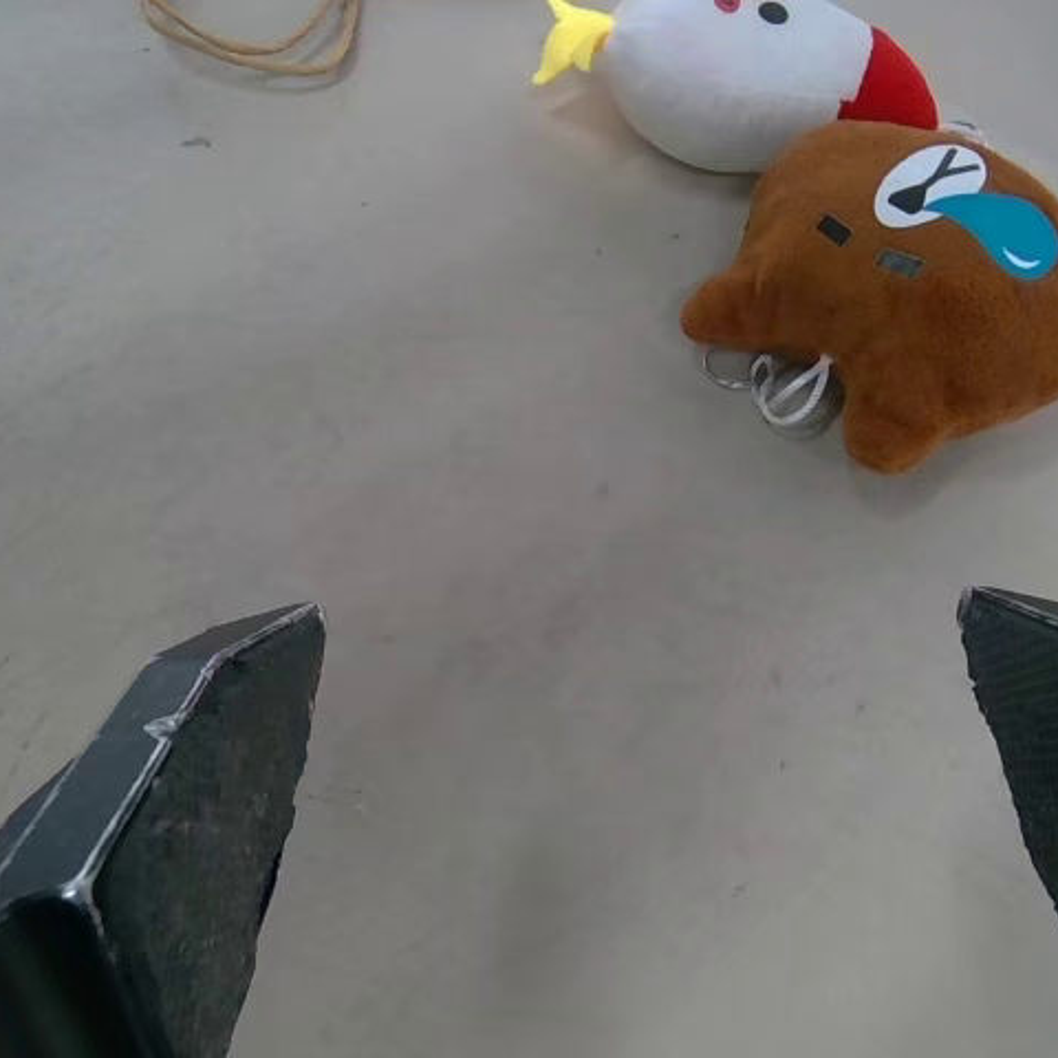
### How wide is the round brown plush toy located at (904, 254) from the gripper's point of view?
9.2 centimeters.

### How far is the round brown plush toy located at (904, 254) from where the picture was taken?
20.5 centimeters.

